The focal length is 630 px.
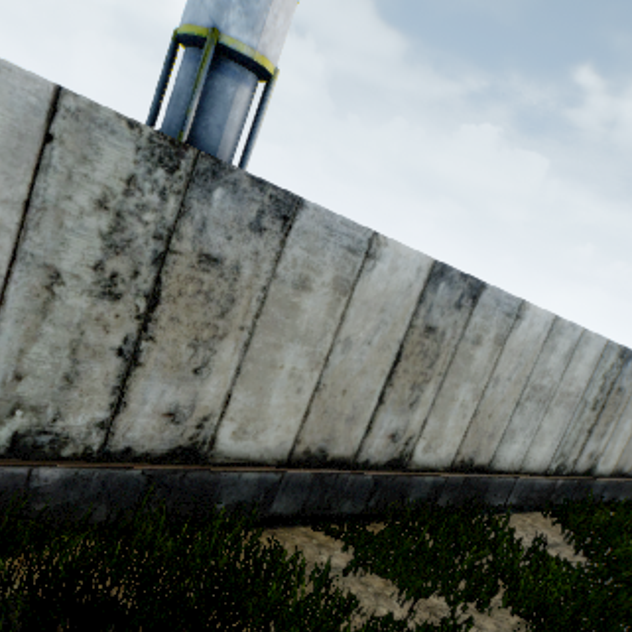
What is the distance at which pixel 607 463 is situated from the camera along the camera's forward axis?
14.8 meters

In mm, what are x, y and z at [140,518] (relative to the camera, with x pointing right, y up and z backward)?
(-1791, -2087, -6204)

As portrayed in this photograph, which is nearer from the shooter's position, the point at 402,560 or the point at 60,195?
the point at 60,195

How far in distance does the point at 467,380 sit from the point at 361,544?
3.05 metres

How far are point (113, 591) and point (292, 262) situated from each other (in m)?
3.56

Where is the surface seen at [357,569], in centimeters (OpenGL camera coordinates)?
(48, -296, -707)

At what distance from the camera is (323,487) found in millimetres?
8004

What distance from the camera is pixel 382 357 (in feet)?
26.3

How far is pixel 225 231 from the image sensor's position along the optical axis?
5.89 metres

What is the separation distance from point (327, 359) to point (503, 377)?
4057 millimetres

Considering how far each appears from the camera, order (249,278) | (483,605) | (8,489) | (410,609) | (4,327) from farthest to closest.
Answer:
(483,605) → (410,609) → (249,278) → (8,489) → (4,327)

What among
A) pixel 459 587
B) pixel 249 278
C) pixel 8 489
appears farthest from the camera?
pixel 459 587

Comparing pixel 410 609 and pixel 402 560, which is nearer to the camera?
pixel 410 609

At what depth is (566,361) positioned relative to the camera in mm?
11492

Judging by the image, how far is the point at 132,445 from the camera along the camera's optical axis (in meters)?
5.92

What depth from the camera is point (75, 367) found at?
17.4ft

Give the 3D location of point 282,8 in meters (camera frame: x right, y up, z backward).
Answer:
(-1.33, 11.71, -25.54)

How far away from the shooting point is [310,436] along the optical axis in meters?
7.57

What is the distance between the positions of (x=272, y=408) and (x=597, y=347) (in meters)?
7.80

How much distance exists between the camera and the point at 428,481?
9668mm

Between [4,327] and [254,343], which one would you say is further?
[254,343]

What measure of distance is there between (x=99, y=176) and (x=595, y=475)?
13.5 meters

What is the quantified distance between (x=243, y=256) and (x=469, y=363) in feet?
15.1
